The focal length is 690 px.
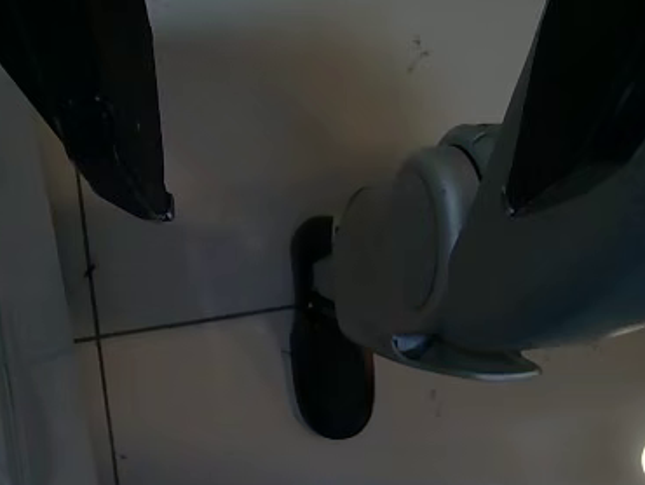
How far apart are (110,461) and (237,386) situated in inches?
4.84

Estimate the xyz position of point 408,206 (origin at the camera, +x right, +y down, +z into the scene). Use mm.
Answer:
(38, -15, 308)

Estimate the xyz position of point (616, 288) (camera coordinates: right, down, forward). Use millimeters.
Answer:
(77, 13, 186)

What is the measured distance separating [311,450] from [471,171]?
1.207 feet

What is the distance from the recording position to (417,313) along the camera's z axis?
299 mm

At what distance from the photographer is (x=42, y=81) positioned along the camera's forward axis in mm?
77

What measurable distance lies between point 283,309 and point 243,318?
1.42 inches

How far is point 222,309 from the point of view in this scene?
59.5 centimetres

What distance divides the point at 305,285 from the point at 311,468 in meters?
0.157

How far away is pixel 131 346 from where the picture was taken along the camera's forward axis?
578mm

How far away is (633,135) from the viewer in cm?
8.7

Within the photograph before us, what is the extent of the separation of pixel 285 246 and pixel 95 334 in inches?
7.12

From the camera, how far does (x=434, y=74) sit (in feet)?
2.101

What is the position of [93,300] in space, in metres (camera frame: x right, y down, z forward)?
(-0.197, 0.051, 0.580)

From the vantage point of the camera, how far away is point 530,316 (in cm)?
22.1

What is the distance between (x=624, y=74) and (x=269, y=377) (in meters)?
0.533

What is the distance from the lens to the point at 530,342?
235 mm

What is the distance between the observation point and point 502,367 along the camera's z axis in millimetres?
274
